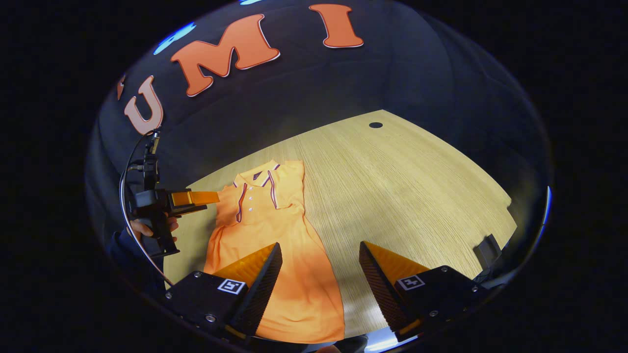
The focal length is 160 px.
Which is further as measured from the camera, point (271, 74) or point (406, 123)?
point (406, 123)

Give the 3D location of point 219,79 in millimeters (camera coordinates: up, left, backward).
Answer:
(364, 304, -327)

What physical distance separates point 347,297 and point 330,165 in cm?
36.0

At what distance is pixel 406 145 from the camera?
0.404m

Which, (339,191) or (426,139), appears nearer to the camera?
(339,191)

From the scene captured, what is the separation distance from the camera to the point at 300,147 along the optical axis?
54.9cm

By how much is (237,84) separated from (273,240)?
20.62 inches

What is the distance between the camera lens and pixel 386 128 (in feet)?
1.638

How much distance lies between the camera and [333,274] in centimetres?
21.9

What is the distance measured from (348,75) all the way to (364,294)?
70.7 centimetres

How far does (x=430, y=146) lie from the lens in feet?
1.224

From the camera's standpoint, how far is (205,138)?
1.603ft

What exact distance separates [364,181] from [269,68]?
0.482 m

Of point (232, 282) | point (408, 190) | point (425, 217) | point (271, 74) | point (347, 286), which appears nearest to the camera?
point (232, 282)

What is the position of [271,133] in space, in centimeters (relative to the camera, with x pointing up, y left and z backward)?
(21.4, 17.2, -58.3)

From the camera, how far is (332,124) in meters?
0.629

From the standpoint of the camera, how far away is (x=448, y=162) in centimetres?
30.9

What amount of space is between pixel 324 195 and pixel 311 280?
209mm

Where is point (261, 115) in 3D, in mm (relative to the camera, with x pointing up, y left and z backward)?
(268, 194, -508)

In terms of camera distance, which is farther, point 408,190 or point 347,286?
point 408,190

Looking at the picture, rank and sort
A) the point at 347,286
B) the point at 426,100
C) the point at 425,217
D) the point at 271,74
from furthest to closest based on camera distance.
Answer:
the point at 426,100, the point at 271,74, the point at 425,217, the point at 347,286

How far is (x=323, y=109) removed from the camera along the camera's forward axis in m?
0.561

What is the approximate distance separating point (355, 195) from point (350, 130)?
1.104ft
